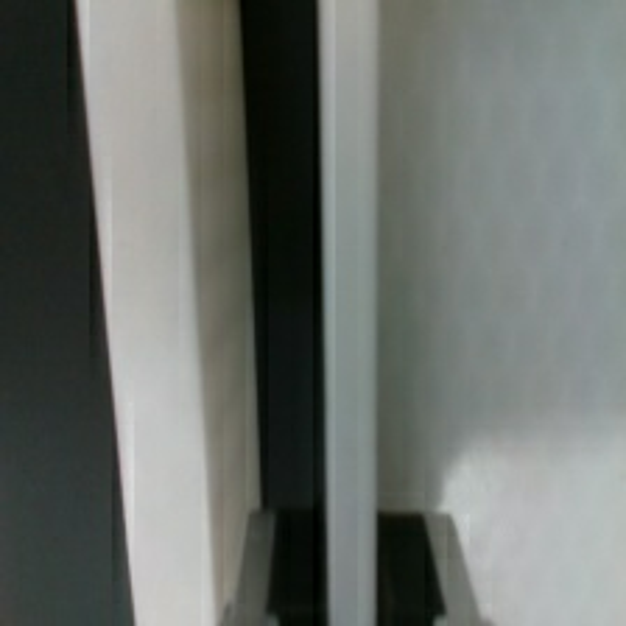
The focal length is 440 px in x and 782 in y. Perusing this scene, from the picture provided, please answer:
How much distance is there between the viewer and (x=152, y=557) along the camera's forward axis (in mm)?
98

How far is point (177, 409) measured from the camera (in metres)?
0.091

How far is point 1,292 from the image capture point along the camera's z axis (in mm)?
132

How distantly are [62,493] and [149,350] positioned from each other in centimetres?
7.3

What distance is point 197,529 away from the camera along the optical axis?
0.095 metres

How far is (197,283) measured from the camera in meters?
0.086

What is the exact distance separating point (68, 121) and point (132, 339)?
0.167 feet

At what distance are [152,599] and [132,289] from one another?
4.1 centimetres

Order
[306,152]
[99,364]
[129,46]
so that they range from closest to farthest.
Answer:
[129,46] → [306,152] → [99,364]

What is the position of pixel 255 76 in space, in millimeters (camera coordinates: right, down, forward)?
(-15, -32, 107)

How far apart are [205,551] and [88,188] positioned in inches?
2.59

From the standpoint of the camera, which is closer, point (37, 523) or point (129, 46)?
point (129, 46)

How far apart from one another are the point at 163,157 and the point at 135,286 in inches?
0.64

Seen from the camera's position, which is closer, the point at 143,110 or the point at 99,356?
the point at 143,110

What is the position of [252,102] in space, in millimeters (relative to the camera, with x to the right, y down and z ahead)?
(-16, -29, 109)

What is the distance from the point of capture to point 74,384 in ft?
0.432

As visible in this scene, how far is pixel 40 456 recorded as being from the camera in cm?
13.9

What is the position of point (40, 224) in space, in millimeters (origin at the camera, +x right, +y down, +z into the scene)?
(-78, -13, 125)

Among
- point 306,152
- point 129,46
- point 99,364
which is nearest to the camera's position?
point 129,46

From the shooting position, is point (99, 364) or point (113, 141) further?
point (99, 364)

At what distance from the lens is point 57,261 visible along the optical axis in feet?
0.414

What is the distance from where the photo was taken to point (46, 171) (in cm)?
12.2
